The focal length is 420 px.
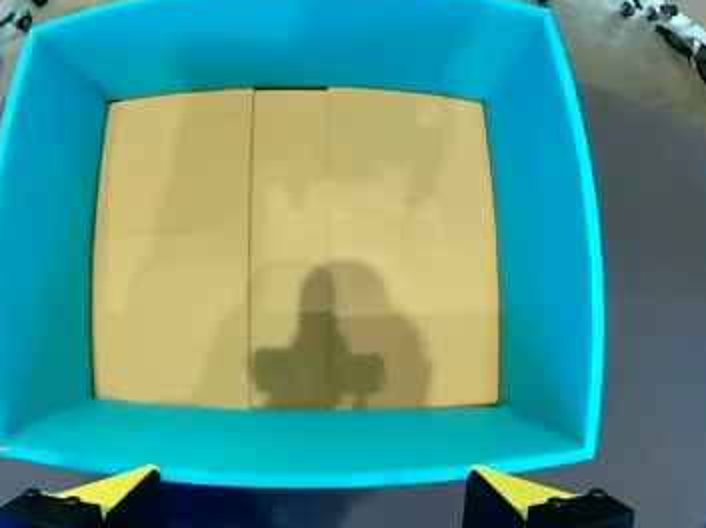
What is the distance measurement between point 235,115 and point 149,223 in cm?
12.0

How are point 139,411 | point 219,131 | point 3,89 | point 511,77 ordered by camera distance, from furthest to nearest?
point 3,89 → point 219,131 → point 511,77 → point 139,411

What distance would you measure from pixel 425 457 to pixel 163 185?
0.295 metres

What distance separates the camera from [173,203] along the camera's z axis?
1.100 ft

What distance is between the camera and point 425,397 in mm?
336

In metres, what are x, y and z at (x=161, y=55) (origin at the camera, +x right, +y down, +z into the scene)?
(-0.147, -0.172, 0.284)

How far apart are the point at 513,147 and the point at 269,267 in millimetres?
223

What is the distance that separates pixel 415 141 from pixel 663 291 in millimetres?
317

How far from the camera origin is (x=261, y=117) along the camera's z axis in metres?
0.351

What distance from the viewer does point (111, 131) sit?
0.336m

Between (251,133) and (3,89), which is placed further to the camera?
(3,89)

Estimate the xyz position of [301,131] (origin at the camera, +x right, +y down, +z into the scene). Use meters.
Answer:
(-0.043, -0.116, 0.353)

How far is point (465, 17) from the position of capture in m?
0.255

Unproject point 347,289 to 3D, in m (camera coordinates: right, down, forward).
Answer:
(-0.005, 0.020, 0.341)

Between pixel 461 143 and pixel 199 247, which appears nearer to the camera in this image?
pixel 199 247

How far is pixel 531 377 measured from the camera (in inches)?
11.48

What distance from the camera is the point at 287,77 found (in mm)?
340

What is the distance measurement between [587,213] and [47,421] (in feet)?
1.253

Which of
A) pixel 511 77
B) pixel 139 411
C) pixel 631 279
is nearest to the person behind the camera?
pixel 139 411

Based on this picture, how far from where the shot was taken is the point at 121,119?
33.8cm

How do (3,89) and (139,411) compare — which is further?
(3,89)

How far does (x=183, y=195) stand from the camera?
33.7 centimetres

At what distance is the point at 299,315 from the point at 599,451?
1.091ft
